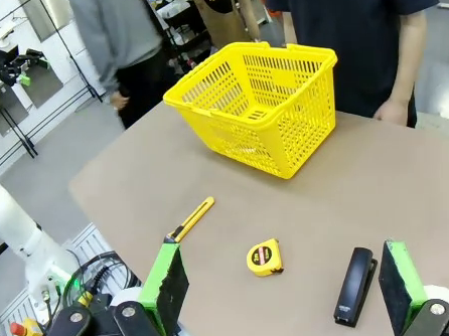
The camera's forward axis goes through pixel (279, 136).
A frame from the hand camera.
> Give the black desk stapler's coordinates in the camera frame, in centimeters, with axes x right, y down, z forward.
(12.4, 18.8, 51.0)
